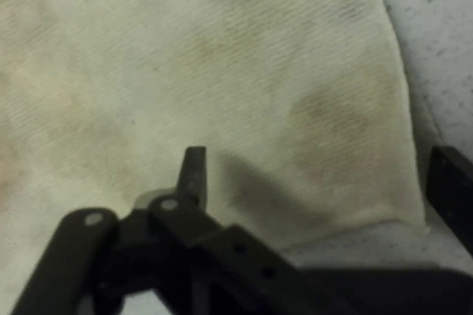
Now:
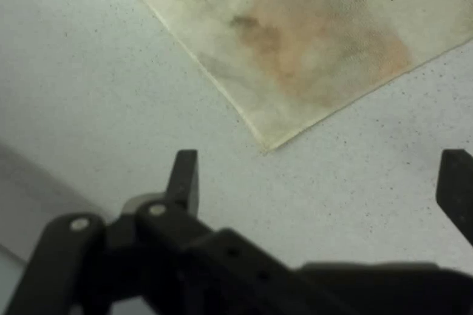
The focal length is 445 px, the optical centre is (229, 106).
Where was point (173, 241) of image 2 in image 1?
on the gripper
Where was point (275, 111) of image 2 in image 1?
hidden
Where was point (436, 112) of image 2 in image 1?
hidden
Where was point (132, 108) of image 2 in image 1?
out of view
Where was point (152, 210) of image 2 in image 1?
on the gripper
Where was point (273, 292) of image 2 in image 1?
on the gripper
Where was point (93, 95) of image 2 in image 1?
out of view
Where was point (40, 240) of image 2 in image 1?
on the gripper
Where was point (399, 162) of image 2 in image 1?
out of view
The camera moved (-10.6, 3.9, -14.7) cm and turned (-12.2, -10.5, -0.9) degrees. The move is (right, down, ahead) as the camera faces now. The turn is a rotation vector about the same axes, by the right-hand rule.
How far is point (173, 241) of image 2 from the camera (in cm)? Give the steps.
Same point in image 1: it moves with the camera, so can't triangulate
Estimated depth ~ 10.1 cm
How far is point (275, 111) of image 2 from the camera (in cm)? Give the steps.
Same point in image 1: hidden, so can't triangulate
Estimated depth ~ 41.7 cm
